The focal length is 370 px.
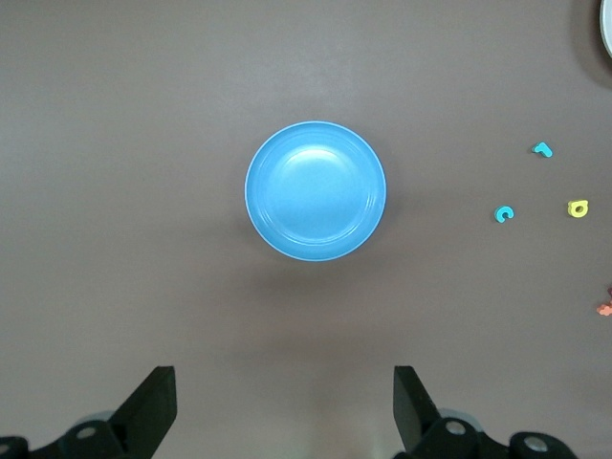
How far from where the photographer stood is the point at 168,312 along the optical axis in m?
0.586

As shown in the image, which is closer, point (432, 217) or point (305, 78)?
point (305, 78)

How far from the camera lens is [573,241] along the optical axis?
1.839ft

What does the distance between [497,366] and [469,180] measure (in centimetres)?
31.7

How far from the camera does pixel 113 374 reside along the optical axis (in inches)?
24.14

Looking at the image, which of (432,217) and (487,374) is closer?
(432,217)

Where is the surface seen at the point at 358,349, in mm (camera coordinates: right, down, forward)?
(80, 188, 601)

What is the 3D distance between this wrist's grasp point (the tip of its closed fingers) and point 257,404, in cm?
52.1

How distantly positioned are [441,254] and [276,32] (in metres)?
0.395

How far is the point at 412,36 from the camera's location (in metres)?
0.491

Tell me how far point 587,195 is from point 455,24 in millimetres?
316

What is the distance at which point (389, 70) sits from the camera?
1.647 feet

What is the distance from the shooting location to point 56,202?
54.4 cm

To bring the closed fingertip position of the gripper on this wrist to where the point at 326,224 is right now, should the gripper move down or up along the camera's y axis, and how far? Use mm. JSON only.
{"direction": "up", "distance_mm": 76}

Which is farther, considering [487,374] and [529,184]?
[487,374]

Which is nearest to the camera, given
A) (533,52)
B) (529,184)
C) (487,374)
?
(533,52)

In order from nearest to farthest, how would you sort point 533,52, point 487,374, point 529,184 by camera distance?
point 533,52 < point 529,184 < point 487,374

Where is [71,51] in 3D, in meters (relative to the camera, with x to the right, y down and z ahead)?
(-0.321, -0.246, 0.495)

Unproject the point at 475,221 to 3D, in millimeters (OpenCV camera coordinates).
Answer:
(249, -18, 552)

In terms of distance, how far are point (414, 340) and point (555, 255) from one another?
0.828 feet

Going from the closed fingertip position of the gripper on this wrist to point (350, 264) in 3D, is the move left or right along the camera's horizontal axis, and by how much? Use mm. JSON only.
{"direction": "right", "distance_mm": 74}

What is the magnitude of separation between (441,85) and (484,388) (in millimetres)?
491

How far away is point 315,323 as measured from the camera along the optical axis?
59.0cm

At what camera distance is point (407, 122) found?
0.519m

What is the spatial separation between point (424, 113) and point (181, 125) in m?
0.341

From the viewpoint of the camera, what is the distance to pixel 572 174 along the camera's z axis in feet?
1.760

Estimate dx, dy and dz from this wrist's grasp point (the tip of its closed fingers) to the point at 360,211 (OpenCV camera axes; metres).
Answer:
(0.084, -0.094, 0.375)
